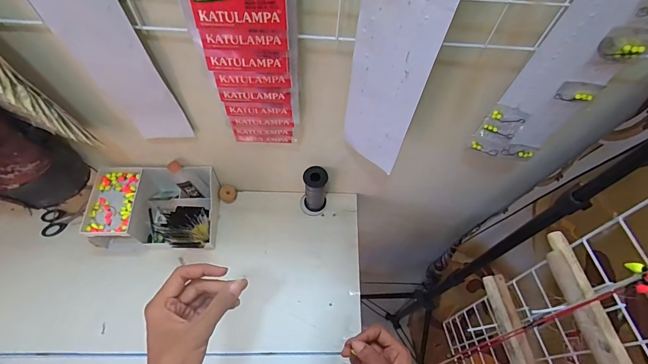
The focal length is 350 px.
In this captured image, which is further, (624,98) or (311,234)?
(311,234)

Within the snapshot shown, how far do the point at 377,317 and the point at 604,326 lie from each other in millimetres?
1005

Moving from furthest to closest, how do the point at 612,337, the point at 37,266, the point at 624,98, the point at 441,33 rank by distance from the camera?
1. the point at 37,266
2. the point at 624,98
3. the point at 612,337
4. the point at 441,33

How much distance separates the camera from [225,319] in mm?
657

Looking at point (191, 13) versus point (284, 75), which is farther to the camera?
point (284, 75)

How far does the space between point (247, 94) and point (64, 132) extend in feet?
0.963

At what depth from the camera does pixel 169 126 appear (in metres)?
0.567

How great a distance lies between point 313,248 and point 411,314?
721 millimetres

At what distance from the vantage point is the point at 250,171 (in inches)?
32.90

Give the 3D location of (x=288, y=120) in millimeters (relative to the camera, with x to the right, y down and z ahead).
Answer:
(-56, -96, 546)

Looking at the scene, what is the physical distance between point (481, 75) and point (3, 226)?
0.969 metres

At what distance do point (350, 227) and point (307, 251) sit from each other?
4.21 inches

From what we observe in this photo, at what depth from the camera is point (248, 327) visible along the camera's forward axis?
2.153 ft

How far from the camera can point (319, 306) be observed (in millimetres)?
681

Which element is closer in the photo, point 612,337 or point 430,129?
point 612,337

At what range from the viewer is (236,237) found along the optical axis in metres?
0.738

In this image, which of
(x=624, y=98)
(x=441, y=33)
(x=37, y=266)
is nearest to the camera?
(x=441, y=33)

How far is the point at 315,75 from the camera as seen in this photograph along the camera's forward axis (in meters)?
0.507

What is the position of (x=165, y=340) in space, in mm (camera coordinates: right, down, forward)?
(-151, 151, 326)

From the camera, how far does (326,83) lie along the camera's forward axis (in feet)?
1.702

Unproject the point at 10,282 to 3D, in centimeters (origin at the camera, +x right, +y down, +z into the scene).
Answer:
(-63.5, 20.4, 68.9)

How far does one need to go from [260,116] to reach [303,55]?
0.393 feet

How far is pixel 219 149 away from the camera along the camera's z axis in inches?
31.58
